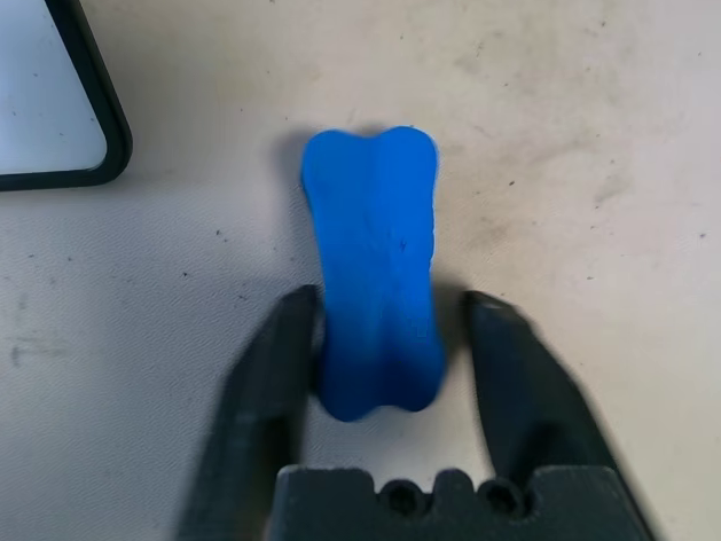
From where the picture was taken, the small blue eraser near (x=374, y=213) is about 12 cm away.
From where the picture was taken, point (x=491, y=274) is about 13 cm away.
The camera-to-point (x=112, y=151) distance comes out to 12 cm.
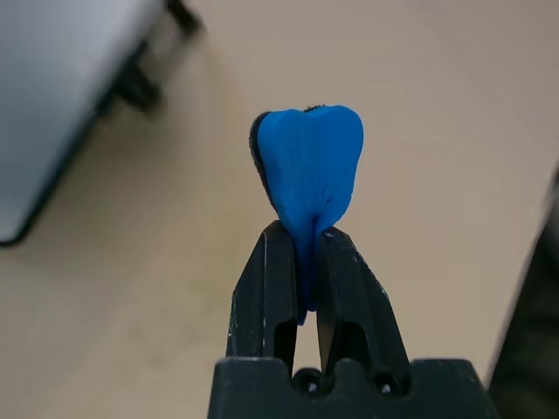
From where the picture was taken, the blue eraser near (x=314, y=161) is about 11 cm away.
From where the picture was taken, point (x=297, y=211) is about 11 cm away.
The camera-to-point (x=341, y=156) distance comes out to 11 cm.
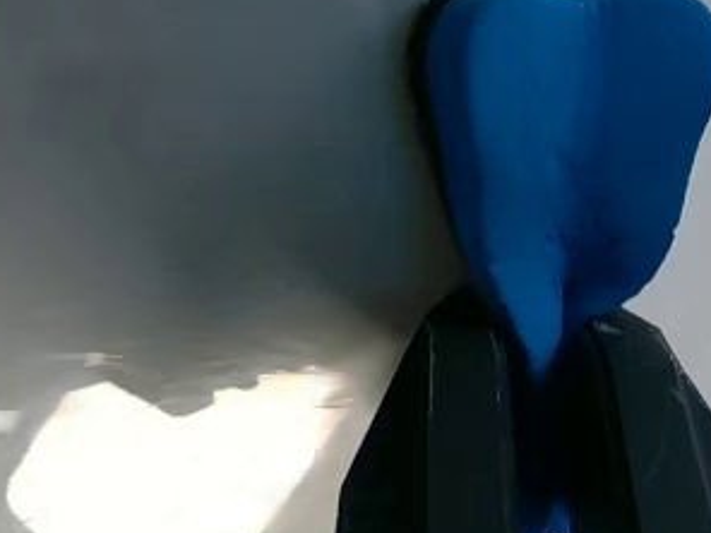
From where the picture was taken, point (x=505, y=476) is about 9 cm away.
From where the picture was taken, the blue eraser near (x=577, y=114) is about 11 cm away.
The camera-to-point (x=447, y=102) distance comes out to 10 cm.
